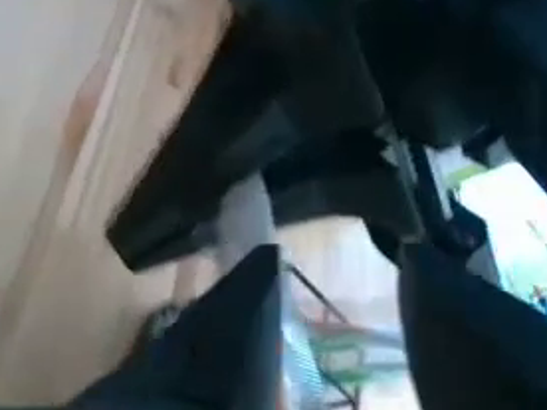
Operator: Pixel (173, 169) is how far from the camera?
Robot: 166 millimeters.
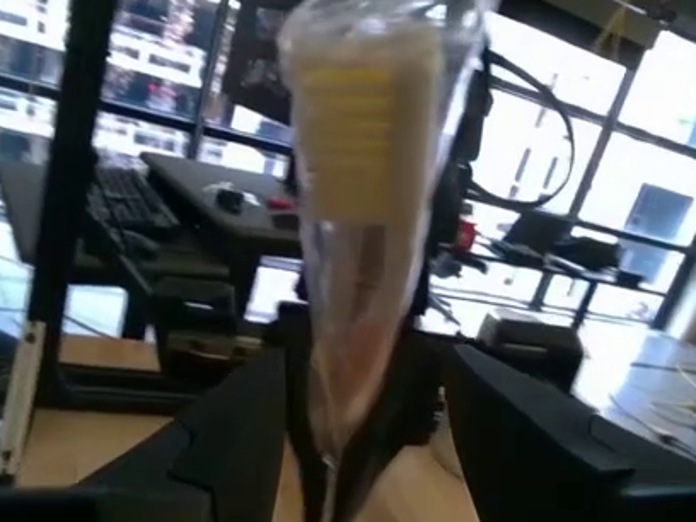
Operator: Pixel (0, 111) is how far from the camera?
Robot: 3047 millimeters.
